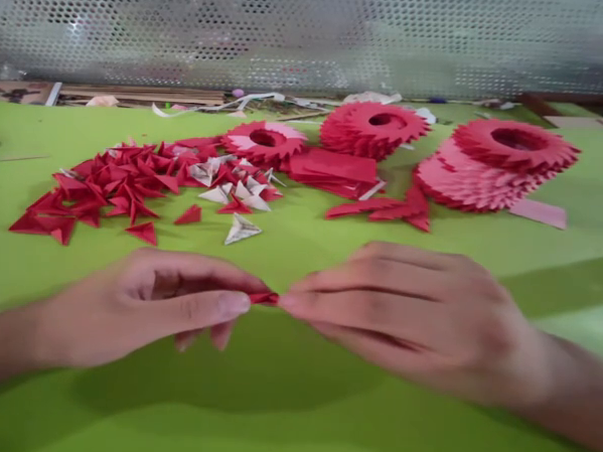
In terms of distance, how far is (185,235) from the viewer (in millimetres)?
280

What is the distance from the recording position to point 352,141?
1.229 feet

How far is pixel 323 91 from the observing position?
0.558 meters

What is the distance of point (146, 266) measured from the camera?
0.578ft

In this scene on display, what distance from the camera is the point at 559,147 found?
0.332 metres

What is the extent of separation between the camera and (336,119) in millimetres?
378

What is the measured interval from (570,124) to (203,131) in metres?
0.529

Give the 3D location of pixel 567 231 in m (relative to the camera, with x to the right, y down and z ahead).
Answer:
(0.249, 0.000, 0.389)

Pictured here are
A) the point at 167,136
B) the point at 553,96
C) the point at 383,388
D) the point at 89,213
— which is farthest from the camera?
the point at 553,96

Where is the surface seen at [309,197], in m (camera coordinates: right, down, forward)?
(0.006, -0.041, 0.350)

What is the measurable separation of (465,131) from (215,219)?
0.871 feet

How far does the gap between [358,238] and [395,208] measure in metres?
0.062

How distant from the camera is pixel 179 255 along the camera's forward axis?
0.614 ft

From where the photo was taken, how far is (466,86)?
693 millimetres

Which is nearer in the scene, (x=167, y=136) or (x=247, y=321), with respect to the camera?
(x=247, y=321)

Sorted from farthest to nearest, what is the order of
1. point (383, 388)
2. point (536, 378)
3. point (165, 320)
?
1. point (383, 388)
2. point (536, 378)
3. point (165, 320)

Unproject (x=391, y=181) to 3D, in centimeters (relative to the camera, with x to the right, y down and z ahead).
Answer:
(10.1, -7.2, 40.1)

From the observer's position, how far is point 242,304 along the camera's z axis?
0.589 feet

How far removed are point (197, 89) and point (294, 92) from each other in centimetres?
17.0

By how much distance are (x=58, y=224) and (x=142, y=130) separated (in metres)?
0.205

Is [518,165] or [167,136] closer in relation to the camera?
[518,165]

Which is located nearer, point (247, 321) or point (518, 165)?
point (247, 321)

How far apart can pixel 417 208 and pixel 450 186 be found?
4.6cm
